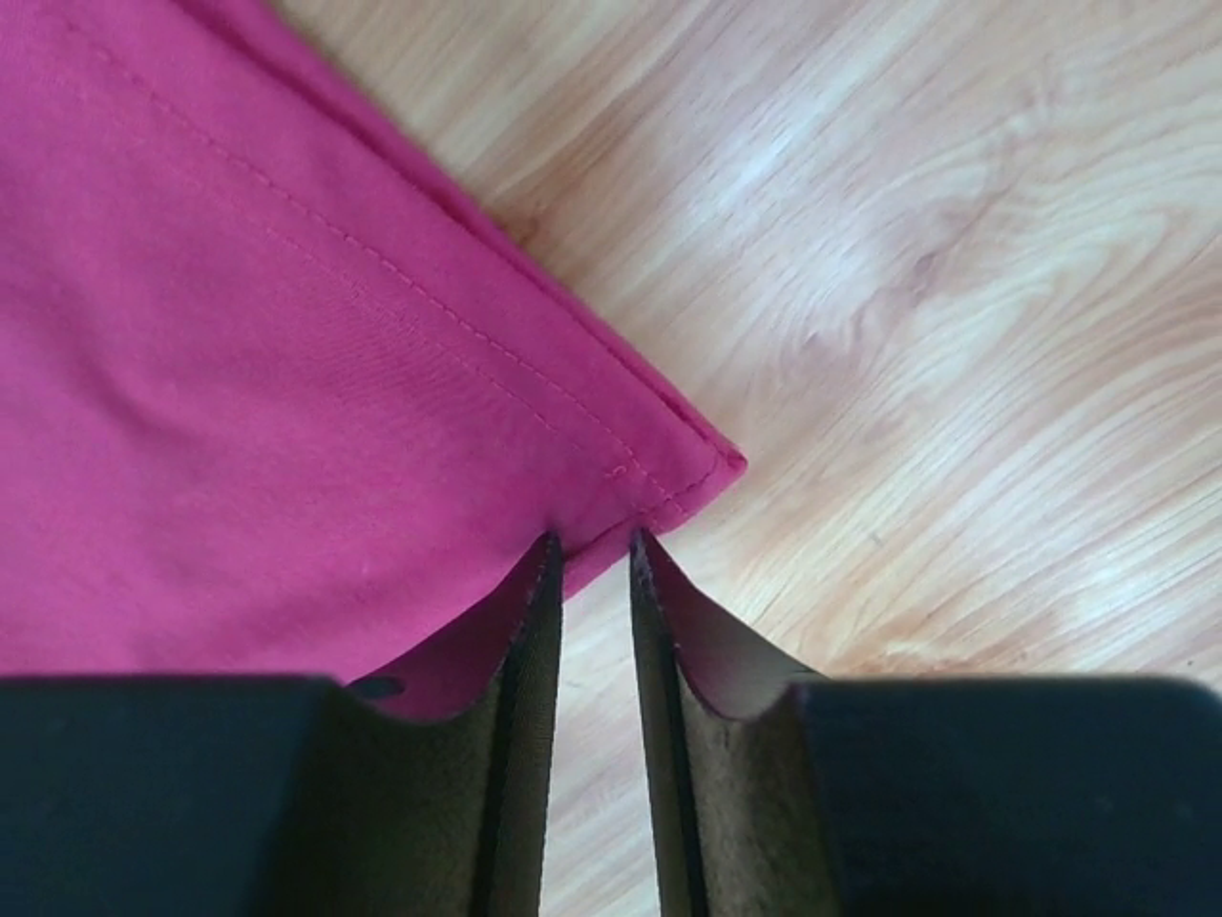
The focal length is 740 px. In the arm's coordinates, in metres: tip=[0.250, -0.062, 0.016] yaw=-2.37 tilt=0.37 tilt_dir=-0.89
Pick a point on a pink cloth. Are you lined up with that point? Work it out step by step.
Pink cloth: at (302, 402)
Going straight down, the gripper lands at: (597, 556)
Gap right in the image ~ -0.054 m
Gap up in the image ~ 0.034 m
Image right, in the arm's axes = (cos(yaw), sin(yaw)) = (cos(-2.37), sin(-2.37)) = (-0.717, -0.697)
Image up, in the arm's axes = (-sin(yaw), cos(yaw)) = (0.697, -0.717)
Move = gap right * image right + gap up * image up = -0.054 * (-0.717, -0.697) + 0.034 * (0.697, -0.717) = (0.062, 0.013) m
New position = tip + move = (0.250, -0.062) + (0.062, 0.013) = (0.312, -0.049) m
Length of the move = sqrt(0.062**2 + 0.013**2) = 0.063 m
Lined up (within 0.02 m)? 0.063 >= 0.02, so no
